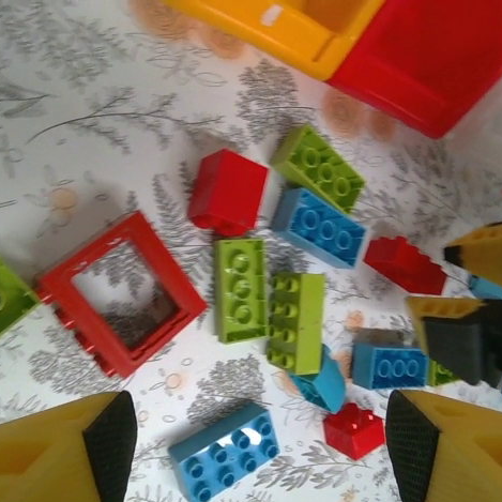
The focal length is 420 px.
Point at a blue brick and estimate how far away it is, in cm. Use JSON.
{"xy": [225, 452], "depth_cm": 24.4}
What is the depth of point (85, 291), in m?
0.225
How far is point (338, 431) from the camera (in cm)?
29.7
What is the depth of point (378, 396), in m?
0.340
